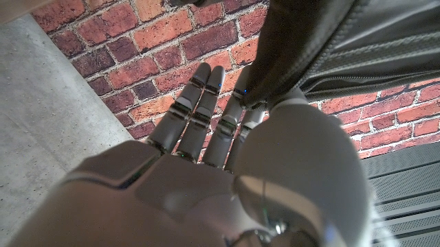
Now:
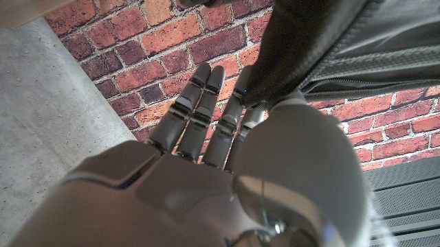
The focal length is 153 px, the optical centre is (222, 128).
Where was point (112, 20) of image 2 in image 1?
[102, 16]
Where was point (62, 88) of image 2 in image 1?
[54, 86]
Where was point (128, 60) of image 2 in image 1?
[121, 57]
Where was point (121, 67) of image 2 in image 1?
[113, 64]
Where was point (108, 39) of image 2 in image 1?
[99, 35]
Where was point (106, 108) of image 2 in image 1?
[100, 106]
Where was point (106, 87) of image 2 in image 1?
[98, 84]
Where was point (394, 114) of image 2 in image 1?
[380, 106]
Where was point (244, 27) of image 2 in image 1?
[235, 23]
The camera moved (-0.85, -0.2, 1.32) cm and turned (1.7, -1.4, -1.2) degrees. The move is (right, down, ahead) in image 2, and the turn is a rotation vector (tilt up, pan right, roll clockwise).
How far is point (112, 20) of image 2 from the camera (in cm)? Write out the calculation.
Match in image 1: (102, 16)
Lens distortion: small, but non-square pixels can throw off triangulation
Estimated depth ≈ 46.2 cm
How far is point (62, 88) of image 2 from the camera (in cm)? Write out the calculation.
Match in image 1: (54, 86)
Lens distortion: small
With the camera's turn undone = (54, 86) rotated by (-1.7, 1.4, 1.2) degrees = (64, 89)
Shift in x = 64 - 62 = 2 px, too small to triangulate
Estimated depth ≈ 54.5 cm
